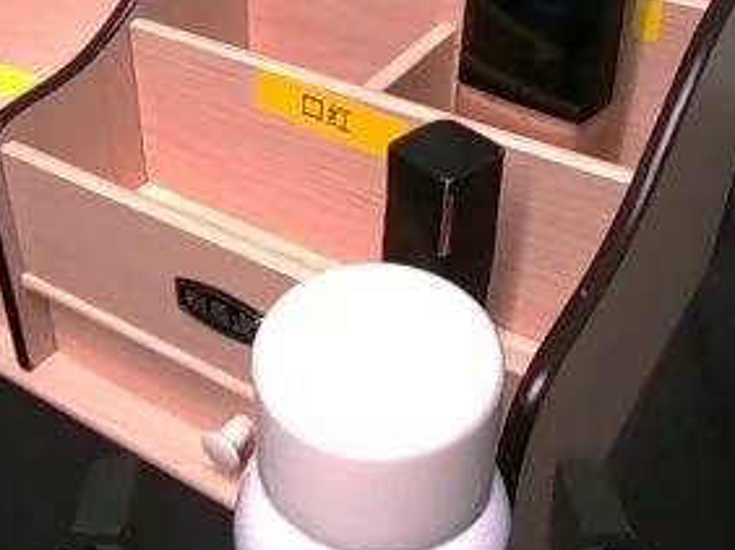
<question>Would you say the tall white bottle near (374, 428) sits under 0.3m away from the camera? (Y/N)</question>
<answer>Y.</answer>
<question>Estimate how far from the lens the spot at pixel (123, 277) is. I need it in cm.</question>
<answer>27.8cm.</answer>
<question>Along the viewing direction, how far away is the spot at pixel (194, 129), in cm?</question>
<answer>31.6cm.</answer>
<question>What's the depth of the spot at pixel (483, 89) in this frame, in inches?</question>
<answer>10.6in.</answer>
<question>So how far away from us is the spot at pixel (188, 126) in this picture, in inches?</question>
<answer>12.5in.</answer>
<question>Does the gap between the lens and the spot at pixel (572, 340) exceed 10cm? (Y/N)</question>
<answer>Y.</answer>
